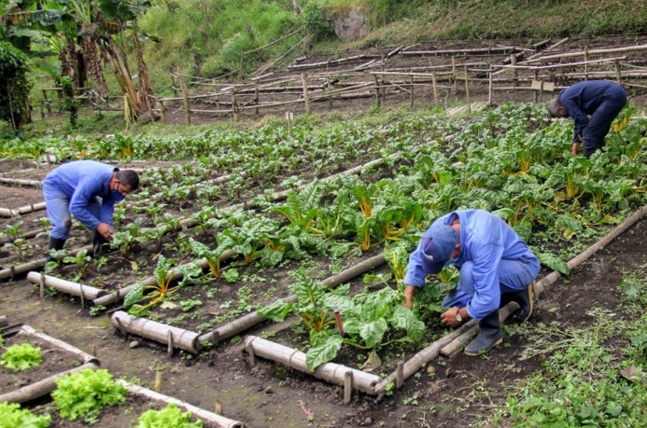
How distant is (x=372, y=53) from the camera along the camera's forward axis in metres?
22.8

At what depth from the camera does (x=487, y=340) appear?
13.6ft

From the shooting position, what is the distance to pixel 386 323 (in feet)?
14.1

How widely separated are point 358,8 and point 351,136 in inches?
652

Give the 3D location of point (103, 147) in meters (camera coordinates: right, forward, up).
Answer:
(-4.62, 12.11, 1.39)

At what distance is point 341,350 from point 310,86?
657 inches

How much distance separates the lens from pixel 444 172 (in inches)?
269

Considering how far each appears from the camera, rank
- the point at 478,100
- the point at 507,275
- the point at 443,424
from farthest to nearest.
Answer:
the point at 478,100, the point at 507,275, the point at 443,424

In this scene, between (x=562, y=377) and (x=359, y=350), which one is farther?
(x=359, y=350)

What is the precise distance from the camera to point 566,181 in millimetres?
6789

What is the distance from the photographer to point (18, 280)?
6.48 m

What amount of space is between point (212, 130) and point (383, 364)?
12764 millimetres

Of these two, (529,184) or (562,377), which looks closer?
(562,377)

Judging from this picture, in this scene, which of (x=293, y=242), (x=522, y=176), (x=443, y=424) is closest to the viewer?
(x=443, y=424)

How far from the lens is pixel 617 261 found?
5.37m

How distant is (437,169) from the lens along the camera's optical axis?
7.28 metres

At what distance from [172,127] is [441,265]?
15.4 meters

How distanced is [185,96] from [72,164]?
472 inches

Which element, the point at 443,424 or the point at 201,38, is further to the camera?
the point at 201,38

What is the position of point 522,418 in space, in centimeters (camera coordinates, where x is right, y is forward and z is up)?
(113, 328, -116)

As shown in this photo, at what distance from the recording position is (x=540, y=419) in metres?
3.12

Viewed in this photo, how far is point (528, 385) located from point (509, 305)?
99cm

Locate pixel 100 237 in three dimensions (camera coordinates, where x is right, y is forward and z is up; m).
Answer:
(-2.61, 6.75, -0.27)
